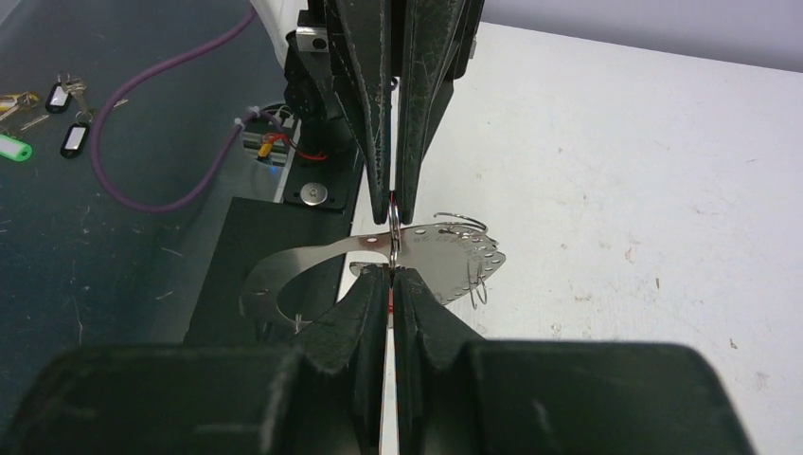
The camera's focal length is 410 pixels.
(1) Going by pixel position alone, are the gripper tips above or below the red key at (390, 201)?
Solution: below
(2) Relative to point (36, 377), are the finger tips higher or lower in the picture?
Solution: higher
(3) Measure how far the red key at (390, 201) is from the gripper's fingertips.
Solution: around 27 millimeters
